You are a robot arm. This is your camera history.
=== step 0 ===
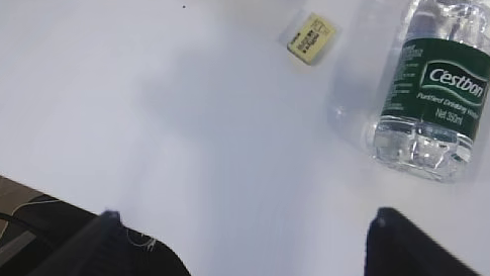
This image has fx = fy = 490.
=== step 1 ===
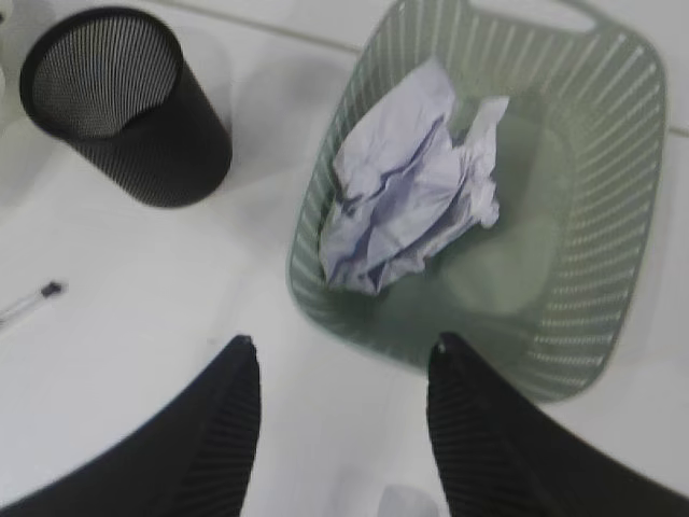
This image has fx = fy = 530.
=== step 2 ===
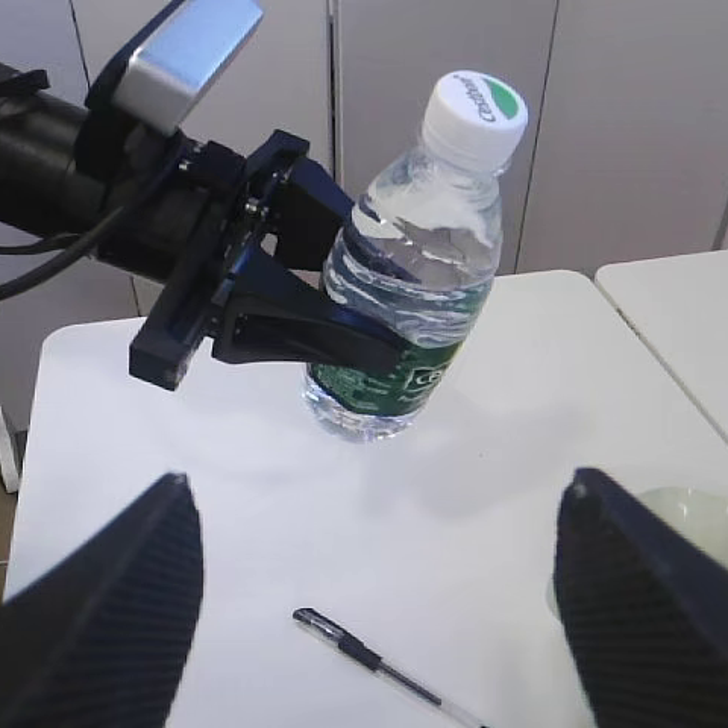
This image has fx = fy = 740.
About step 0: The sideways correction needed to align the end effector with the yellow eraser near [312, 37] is fifty-five millimetres right.
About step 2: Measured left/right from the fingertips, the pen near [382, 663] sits eight millimetres right.
